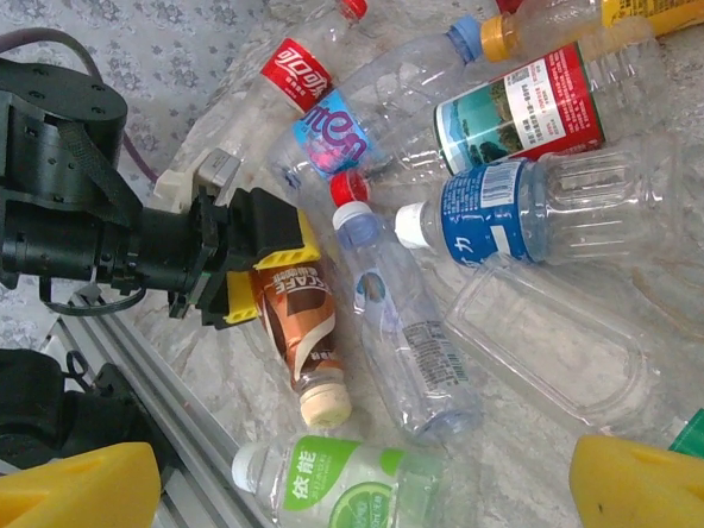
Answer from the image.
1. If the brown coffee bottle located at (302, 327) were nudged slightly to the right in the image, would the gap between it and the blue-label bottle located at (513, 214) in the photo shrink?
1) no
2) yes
2) yes
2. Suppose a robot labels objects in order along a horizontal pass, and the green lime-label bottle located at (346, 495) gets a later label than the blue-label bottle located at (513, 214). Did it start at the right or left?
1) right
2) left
1) right
